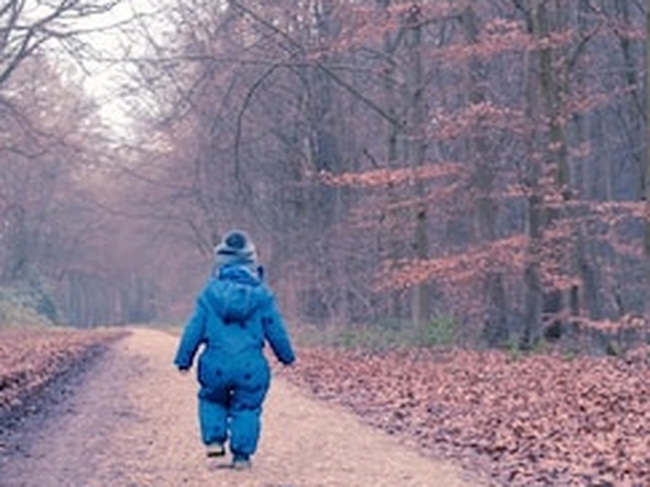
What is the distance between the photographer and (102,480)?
334 inches

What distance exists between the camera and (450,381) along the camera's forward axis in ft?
52.5

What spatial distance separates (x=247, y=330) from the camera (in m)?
9.08

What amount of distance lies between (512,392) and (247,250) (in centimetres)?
564

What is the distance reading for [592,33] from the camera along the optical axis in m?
19.7

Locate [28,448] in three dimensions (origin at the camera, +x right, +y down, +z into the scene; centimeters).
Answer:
(-272, 187, 1019)

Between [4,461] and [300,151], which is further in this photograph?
[300,151]

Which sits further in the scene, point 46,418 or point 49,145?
point 49,145

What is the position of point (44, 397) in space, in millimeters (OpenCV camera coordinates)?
(-3747, 2052, 14890)

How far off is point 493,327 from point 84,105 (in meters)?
26.1

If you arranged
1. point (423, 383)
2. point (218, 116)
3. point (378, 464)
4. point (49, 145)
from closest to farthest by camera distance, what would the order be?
1. point (378, 464)
2. point (423, 383)
3. point (218, 116)
4. point (49, 145)

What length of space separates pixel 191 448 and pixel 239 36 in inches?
771

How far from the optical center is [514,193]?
752 inches

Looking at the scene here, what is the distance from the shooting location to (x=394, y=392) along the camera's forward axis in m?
15.3

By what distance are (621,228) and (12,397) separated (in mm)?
21105

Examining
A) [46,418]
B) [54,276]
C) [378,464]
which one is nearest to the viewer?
[378,464]

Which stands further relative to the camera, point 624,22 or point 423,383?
point 624,22

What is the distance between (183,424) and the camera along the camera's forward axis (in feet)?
39.4

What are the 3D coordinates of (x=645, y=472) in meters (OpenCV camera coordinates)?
(2.33, 1.68, 8.47)

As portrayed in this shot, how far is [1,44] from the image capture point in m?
33.8

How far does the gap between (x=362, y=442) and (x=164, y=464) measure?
226 centimetres

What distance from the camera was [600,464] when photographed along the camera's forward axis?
8.97 m

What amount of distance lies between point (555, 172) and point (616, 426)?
8.97 metres
